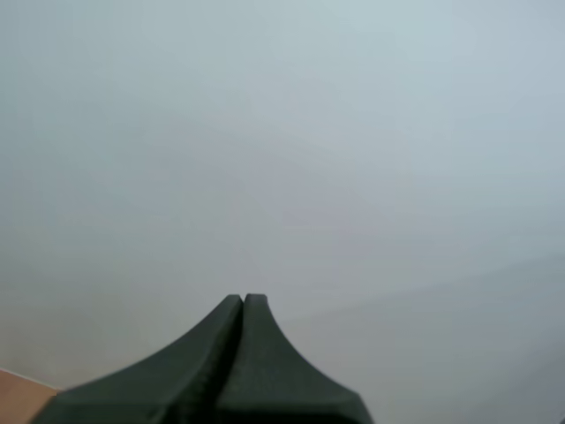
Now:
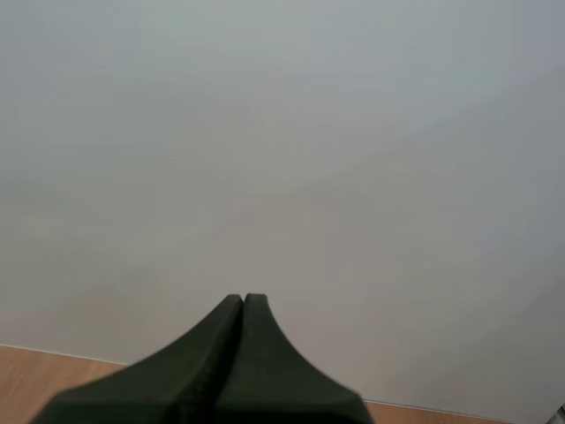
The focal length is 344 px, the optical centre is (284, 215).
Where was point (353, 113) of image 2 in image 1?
[340, 278]
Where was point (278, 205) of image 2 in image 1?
[283, 322]
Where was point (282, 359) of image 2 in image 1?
on the gripper
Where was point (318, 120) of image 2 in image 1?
[316, 278]
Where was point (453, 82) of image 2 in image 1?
[407, 272]
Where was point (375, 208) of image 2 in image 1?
[350, 336]
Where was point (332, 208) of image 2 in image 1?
[320, 330]
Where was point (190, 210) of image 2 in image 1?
hidden
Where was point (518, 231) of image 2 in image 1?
[453, 369]
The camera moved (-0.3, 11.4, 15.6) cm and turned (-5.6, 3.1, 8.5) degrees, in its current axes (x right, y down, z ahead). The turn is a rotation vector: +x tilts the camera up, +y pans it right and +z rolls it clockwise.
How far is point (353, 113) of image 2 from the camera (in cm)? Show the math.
Same point in image 1: (340, 278)
Lens distortion: small
Corrected for the turn = (340, 278) rotated by (5.6, -3.1, -8.5) degrees = (327, 236)
Disparity in y = 236 − 113 = 123 px
Pixels from centre = 236 − 215 = 21 px
Depth = (focal length × move down − pixels from centre × move ahead) ÷ disparity = (344 × 11.4 − 21 × 15.6) ÷ 123 = (3921.6 − 327.6) ÷ 123 = 3594 ÷ 123 = 29.2 cm
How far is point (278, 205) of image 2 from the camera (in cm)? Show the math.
Same point in image 1: (283, 322)
Lens distortion: small
Corrected for the turn = (283, 322) rotated by (5.6, -3.1, -8.5) degrees = (278, 287)
Disparity in y = 287 − 205 = 82 px
Pixels from centre = 287 − 215 = 72 px
Depth = (focal length × move down − pixels from centre × move ahead) ÷ disparity = (344 × 11.4 − 72 × 15.6) ÷ 82 = (3921.6 − 1123.2) ÷ 82 = 2798.4 ÷ 82 = 34.1 cm
